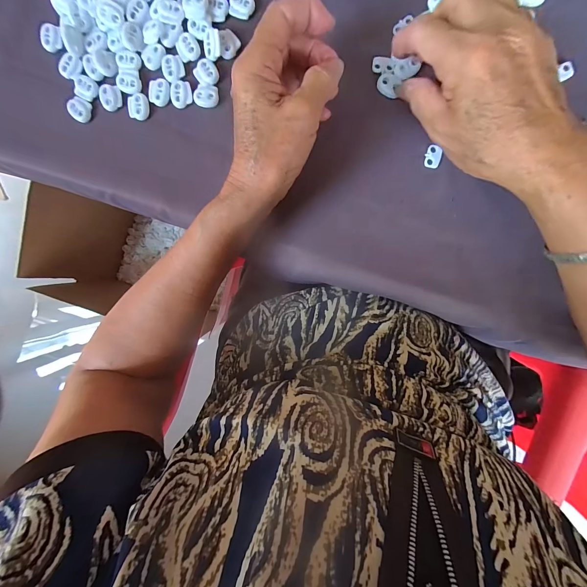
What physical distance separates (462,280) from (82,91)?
1.274ft

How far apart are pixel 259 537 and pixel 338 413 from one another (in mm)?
79

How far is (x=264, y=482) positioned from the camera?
153mm

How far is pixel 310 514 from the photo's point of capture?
14.0 centimetres

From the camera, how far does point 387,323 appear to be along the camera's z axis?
26.8cm

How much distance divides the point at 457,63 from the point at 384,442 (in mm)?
236

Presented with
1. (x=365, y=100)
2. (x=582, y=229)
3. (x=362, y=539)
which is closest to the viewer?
(x=362, y=539)

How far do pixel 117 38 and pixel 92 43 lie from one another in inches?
0.92

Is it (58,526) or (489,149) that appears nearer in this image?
(58,526)

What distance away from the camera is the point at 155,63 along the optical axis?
0.852 ft

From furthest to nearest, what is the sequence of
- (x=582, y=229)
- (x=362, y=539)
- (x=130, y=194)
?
(x=130, y=194), (x=582, y=229), (x=362, y=539)

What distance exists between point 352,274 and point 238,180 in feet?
0.432

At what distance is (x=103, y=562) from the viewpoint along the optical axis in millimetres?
135

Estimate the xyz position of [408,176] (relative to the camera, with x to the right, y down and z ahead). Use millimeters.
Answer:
(101, -103, 255)

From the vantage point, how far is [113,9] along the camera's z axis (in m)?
0.250

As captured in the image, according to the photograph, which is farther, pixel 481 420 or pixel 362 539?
pixel 481 420

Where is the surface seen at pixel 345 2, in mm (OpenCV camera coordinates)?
(43, -245, 243)

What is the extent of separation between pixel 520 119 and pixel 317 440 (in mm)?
223

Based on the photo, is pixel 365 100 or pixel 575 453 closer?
pixel 365 100

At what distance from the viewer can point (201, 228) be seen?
0.221 meters

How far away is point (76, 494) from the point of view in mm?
158

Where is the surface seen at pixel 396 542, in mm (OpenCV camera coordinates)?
(49, 119, 138)

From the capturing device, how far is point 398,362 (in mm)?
245
